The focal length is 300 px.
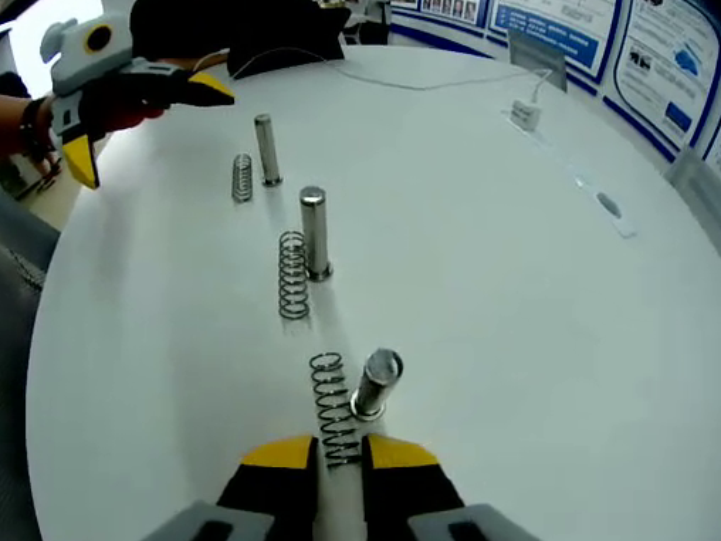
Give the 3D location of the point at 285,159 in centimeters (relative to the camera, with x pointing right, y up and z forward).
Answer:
(-6.4, 9.8, 24.5)

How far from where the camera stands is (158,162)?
0.25 meters

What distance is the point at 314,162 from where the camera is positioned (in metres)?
0.24

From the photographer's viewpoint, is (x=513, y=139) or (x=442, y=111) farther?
(x=442, y=111)

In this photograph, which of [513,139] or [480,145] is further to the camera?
[513,139]

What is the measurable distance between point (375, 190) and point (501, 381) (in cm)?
15.8

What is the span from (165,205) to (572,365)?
1.048 ft

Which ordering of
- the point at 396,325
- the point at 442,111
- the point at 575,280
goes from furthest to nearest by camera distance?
the point at 442,111, the point at 575,280, the point at 396,325

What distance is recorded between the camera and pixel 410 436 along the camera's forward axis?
120 mm

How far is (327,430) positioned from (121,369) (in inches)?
4.84

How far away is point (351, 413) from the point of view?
125mm

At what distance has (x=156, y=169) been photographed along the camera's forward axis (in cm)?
24.2

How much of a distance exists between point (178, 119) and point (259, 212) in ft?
0.90

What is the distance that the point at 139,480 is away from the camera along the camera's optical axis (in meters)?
0.09

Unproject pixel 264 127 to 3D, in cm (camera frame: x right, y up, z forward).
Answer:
(-6.3, 9.9, 18.1)

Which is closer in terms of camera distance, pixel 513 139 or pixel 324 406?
pixel 324 406

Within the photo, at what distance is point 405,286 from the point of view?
171 mm

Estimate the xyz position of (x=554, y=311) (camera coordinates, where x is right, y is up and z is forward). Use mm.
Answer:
(129, -24, 168)

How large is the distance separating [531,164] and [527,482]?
12.11 inches

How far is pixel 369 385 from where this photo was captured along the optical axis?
86 mm

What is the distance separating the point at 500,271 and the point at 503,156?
6.72 inches

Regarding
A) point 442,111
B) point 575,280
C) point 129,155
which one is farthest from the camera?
point 442,111

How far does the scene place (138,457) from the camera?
9.7cm
